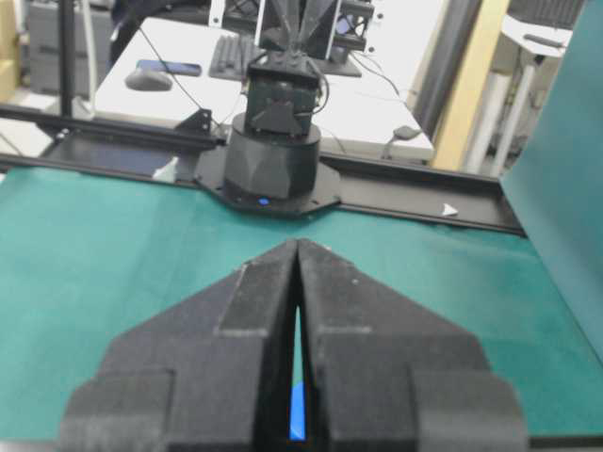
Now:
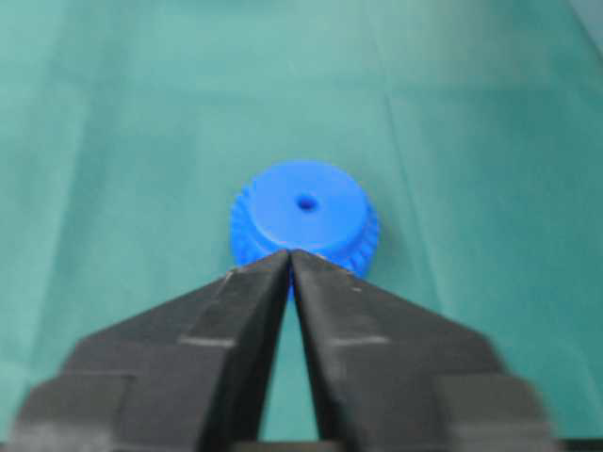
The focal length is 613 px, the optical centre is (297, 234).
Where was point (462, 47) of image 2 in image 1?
[471, 306]
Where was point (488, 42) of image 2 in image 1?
[493, 305]
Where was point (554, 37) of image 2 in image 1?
[547, 308]
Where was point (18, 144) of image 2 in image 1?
[108, 332]
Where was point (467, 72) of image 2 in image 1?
[475, 326]
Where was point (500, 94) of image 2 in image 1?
[501, 348]
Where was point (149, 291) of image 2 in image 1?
out of view
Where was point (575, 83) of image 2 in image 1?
[564, 347]
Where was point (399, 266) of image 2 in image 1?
out of view
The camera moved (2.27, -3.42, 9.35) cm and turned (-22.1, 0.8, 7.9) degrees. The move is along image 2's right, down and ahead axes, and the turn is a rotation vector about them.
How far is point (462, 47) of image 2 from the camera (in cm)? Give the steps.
In image 1: (471, 306)
Lens distortion: small
With the camera's turn undone = (471, 306) rotated by (22.1, -0.8, -7.9) degrees = (460, 41)
Disparity in y = 41 - 47 = -6 px, too small to triangulate
Depth ≈ 51.2 cm
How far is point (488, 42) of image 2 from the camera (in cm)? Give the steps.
In image 1: (493, 305)
Lens distortion: small
With the camera's turn undone = (493, 305) rotated by (22.1, -0.8, -7.9) degrees = (482, 36)
Disparity in x = 482 - 488 = -6 px, too small to triangulate
Depth ≈ 51.7 cm
